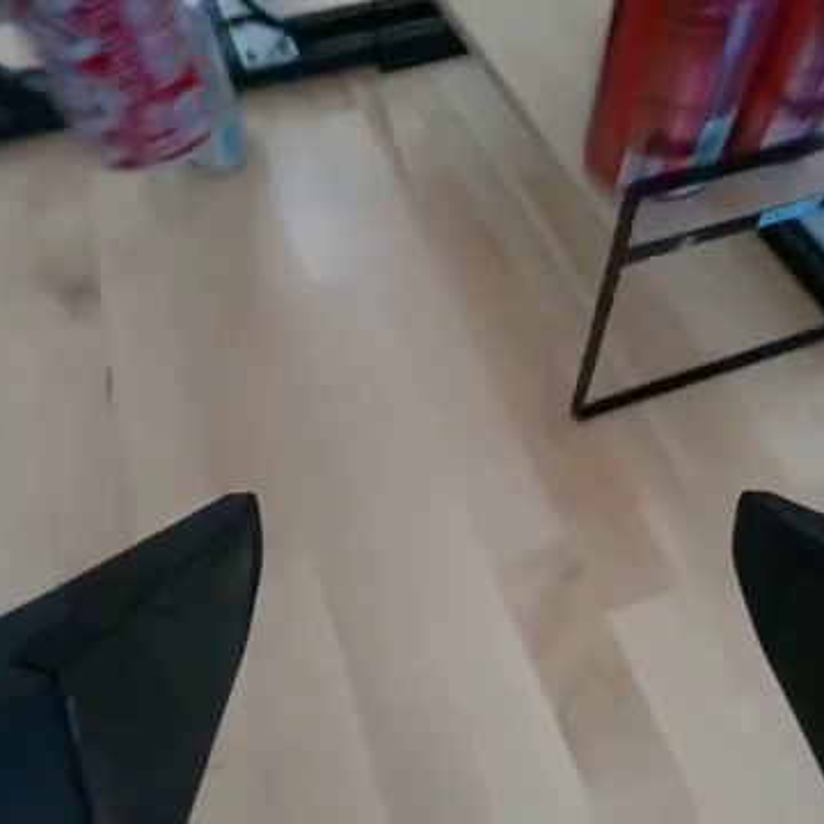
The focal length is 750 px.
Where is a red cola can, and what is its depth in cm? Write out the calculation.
Pixel: (127, 83)
Endpoints: (50, 91), (194, 53)
Size in the image = √((194 − 50)² + (91 − 53)²) = 149 px
True size ≈ 6.7 cm
Distance = focal length × true size / size in the image = 750 × 6.7 / 149 = 33.7 cm
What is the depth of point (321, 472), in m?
0.45
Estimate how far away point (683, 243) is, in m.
0.36
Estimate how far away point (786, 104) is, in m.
0.34
